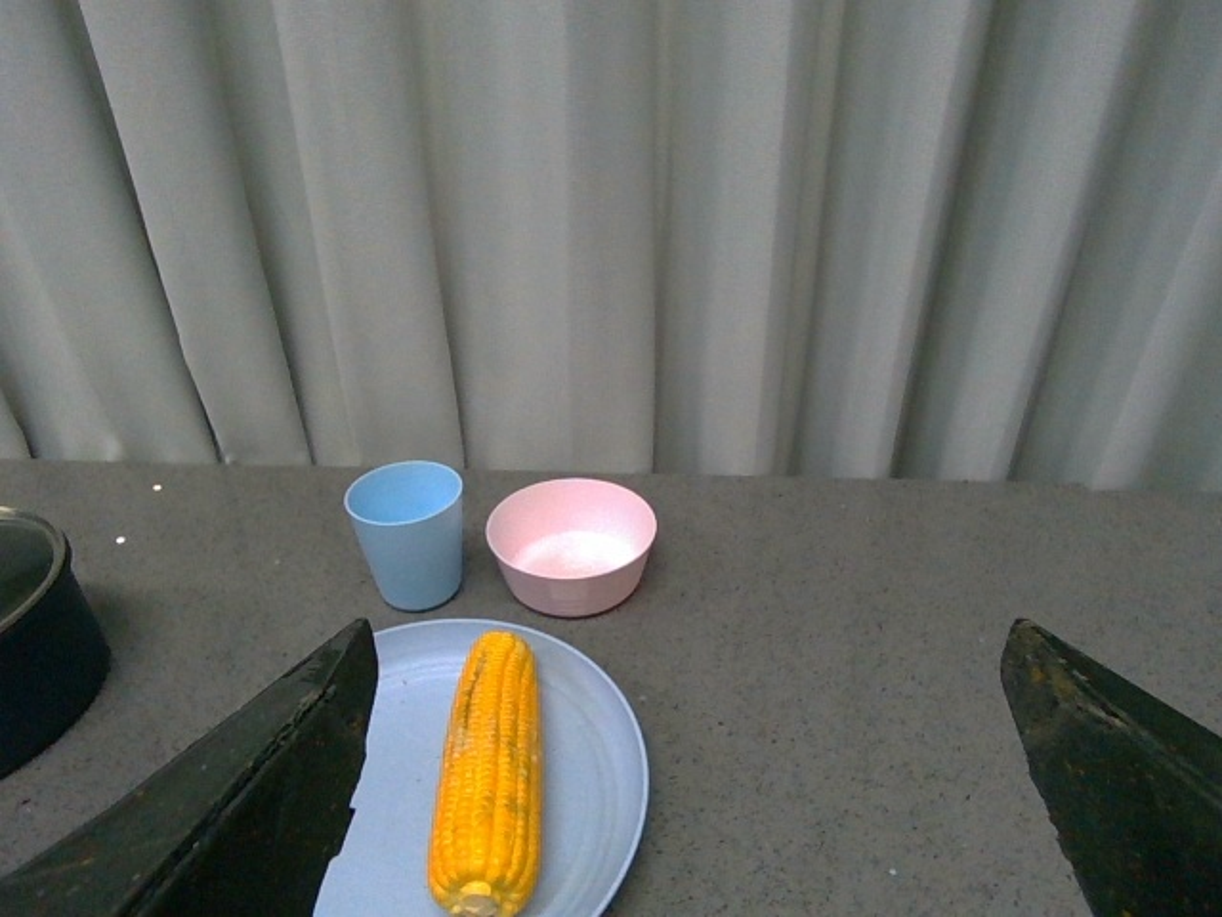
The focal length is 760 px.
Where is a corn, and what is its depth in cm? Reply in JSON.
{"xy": [485, 841], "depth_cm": 32.7}
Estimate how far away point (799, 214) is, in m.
0.598
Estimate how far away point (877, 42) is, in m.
0.537
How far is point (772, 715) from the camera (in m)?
0.450
